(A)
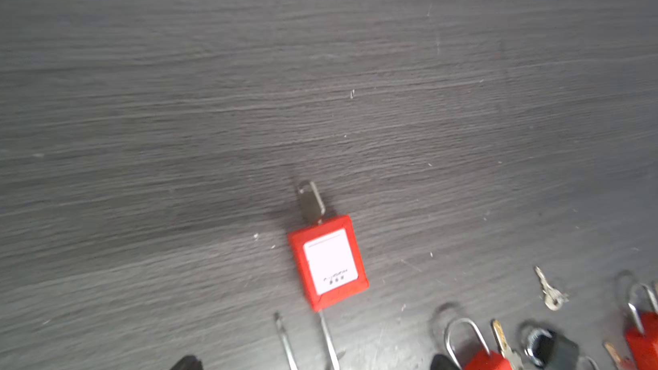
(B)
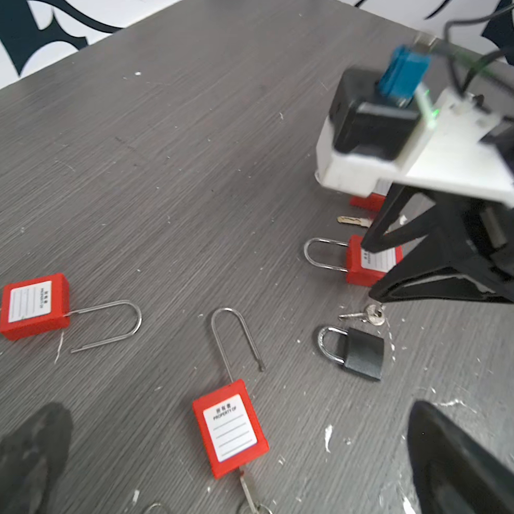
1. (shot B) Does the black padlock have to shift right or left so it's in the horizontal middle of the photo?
left
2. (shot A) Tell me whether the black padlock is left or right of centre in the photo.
right
